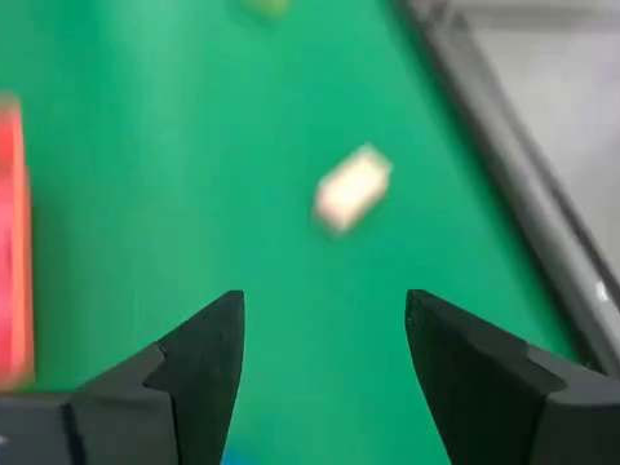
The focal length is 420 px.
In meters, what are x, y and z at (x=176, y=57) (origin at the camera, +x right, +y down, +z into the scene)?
(-0.118, -0.154, 0.360)

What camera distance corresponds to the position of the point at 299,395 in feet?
0.831

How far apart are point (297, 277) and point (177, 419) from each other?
23.2cm

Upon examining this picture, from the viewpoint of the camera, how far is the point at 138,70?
0.344 metres

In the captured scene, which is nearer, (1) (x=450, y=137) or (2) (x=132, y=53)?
(2) (x=132, y=53)

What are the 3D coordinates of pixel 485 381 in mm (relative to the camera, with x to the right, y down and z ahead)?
(29, 25, 72)

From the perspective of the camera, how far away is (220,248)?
0.286 m

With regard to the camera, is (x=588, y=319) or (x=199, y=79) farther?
(x=199, y=79)

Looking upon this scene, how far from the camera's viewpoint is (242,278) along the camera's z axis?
0.280 meters

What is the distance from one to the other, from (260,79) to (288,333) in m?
0.228

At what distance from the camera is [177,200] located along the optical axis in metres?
0.295

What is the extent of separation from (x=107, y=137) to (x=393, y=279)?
23.8 centimetres

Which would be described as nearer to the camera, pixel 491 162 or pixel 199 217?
pixel 199 217

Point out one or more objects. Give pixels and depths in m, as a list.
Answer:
- tan block (353,187): 0.318 m

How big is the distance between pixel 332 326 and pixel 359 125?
0.598 ft

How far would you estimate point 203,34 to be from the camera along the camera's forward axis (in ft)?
1.252

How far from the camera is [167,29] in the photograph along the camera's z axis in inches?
14.72

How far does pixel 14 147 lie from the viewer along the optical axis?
0.720 feet
